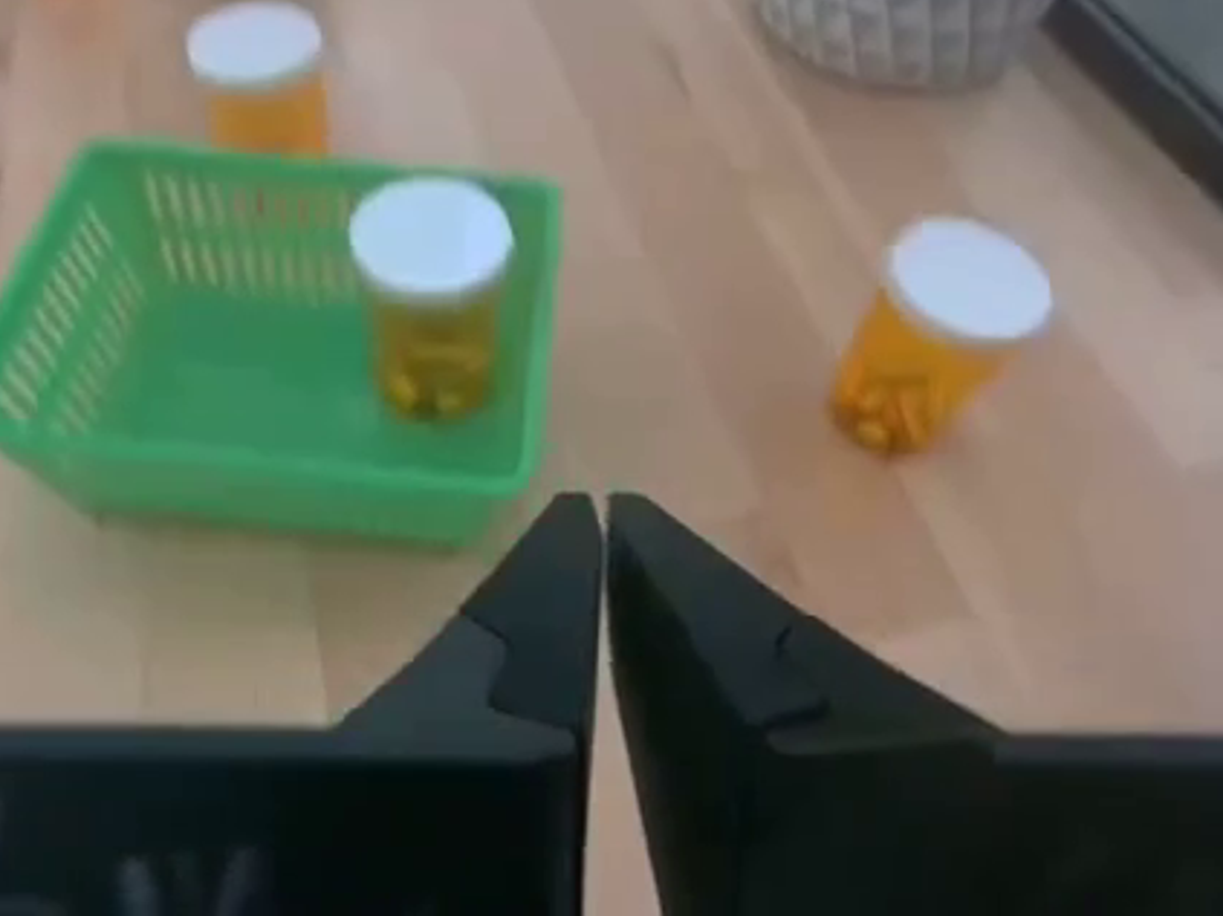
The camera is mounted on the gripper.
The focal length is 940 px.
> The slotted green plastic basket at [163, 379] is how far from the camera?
About 30.8 centimetres
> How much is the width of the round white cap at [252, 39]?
About 4.5 centimetres
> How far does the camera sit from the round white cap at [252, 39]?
About 31.0 centimetres
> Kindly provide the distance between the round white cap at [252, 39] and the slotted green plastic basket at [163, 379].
About 11.7 centimetres
